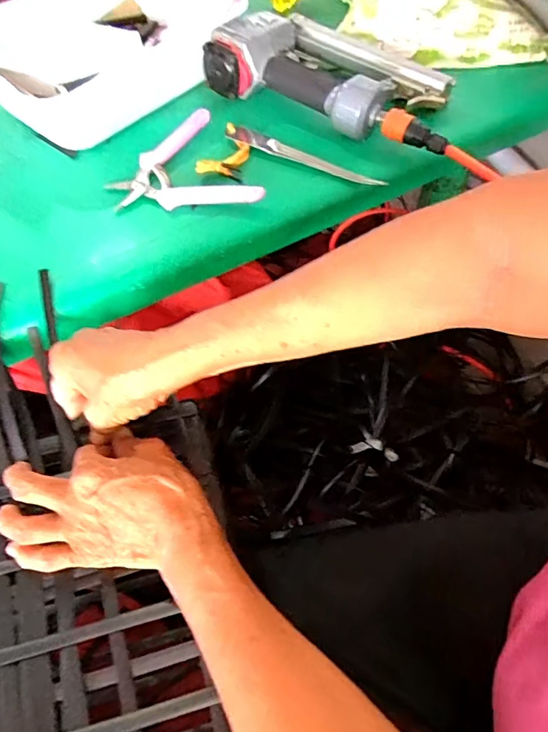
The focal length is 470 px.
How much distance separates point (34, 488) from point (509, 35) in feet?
2.24

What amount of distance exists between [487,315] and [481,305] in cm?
1.0

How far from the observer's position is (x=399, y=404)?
0.77 meters

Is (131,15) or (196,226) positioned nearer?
(196,226)

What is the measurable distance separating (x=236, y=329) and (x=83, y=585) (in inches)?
7.92

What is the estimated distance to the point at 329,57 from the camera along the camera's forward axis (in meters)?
0.54

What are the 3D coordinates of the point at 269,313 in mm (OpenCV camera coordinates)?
(-3, -32, 283)

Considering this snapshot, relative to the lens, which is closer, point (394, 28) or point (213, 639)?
point (213, 639)

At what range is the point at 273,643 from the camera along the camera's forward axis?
0.752 feet

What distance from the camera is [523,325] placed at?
28.2cm

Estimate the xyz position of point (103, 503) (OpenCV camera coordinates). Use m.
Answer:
(-0.108, 0.086, 0.295)

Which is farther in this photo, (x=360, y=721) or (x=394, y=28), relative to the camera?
(x=394, y=28)

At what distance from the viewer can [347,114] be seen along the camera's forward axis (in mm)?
474

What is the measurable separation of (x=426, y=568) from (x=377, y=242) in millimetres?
310

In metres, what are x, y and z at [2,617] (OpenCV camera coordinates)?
(-0.175, 0.162, 0.301)

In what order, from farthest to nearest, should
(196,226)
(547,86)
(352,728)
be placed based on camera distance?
(547,86) > (196,226) > (352,728)

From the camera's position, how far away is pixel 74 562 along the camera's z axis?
30.9 centimetres

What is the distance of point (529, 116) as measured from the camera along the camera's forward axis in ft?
1.75

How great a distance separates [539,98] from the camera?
53.7cm

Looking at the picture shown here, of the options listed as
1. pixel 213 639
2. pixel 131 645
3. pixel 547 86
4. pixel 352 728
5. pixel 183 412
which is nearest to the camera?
pixel 352 728

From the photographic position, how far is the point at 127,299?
41.4 cm

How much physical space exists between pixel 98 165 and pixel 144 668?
447mm

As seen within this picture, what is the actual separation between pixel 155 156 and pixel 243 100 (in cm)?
12.6
